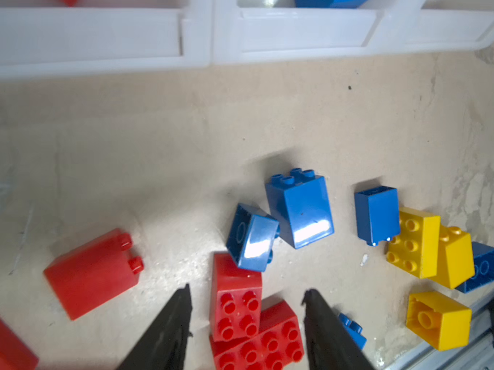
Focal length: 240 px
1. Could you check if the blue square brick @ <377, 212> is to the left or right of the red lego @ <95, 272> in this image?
Right.
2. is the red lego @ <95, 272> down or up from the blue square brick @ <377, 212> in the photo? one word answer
Down.
